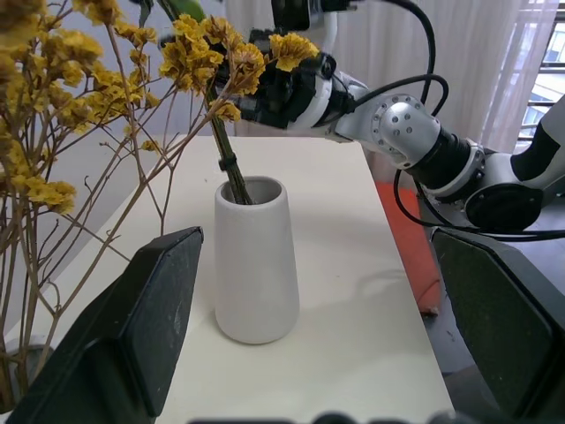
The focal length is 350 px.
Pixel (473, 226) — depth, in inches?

The depth of pixel (473, 226) is 14.0in.

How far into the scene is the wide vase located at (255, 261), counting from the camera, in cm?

The camera is separated from the wide vase located at (255, 261) by 28.5cm.

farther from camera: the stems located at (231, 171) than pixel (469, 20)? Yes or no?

no

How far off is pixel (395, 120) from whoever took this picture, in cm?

Pixel (395, 120) sits 31.2cm from the camera.

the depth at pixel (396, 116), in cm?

In this image, the depth of pixel (396, 116) is roughly 31.1cm.

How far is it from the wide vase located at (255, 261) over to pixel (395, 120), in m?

Measured in 3D, the distance from the wide vase located at (255, 261) to pixel (395, 120) is 0.176m.

